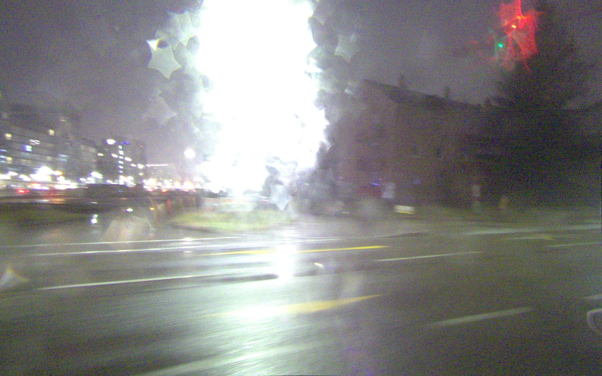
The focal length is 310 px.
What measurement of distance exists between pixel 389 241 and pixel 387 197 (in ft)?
68.6

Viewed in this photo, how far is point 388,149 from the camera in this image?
29.4m

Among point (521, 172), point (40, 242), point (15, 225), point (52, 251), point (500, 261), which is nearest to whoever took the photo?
point (500, 261)

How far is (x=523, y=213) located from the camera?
1984 centimetres

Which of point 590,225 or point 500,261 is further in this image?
point 590,225

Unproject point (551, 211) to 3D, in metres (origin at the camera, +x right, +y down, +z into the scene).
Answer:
(17.15, 1.37, 21.29)

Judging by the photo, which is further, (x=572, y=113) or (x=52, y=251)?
(x=572, y=113)

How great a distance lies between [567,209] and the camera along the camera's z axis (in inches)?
882

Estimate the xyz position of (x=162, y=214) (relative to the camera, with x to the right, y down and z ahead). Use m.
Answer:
(-9.45, 1.58, 20.74)

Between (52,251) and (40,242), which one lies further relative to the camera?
(40,242)

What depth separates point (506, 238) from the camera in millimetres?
10112

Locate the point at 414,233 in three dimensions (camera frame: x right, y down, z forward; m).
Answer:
(3.99, 1.49, 11.04)

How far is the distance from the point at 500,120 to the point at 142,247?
33613 millimetres

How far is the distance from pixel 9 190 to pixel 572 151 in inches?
2649

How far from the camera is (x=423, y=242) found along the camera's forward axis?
30.1ft

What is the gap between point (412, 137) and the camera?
2980 cm

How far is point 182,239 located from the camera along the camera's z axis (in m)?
10.0

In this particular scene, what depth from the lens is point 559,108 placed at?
28.2m

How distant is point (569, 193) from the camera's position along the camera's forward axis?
24916 mm

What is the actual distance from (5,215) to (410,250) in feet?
57.3

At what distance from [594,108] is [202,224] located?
31902mm

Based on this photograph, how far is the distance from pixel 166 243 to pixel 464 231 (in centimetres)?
1058

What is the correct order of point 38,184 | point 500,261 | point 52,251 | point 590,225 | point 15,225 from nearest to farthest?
point 500,261
point 52,251
point 15,225
point 590,225
point 38,184
